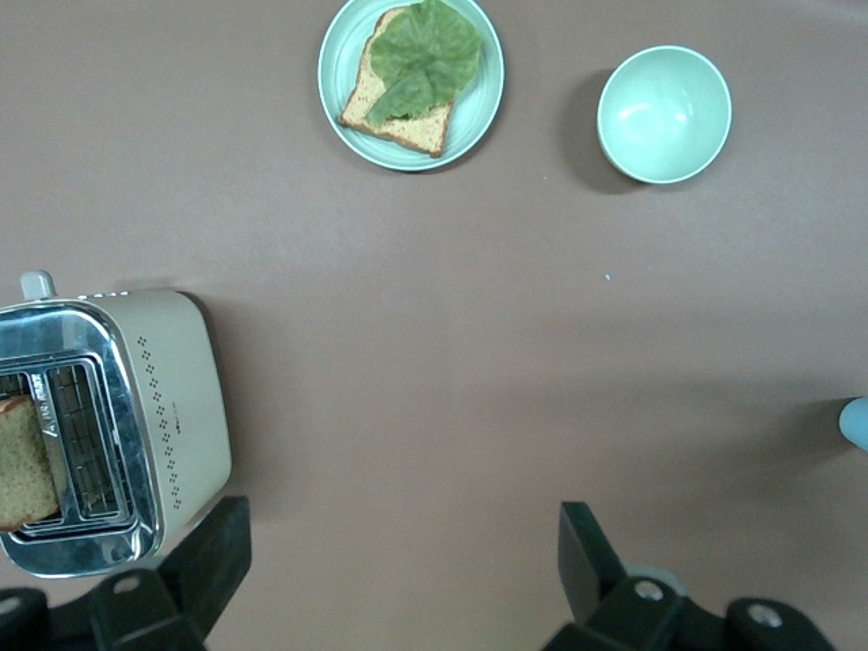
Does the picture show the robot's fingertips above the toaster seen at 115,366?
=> No
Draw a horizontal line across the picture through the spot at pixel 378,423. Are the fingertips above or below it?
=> Below
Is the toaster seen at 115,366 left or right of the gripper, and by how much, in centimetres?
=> Left: 26.6 cm
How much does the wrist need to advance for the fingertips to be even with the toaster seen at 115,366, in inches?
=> 11.1 in
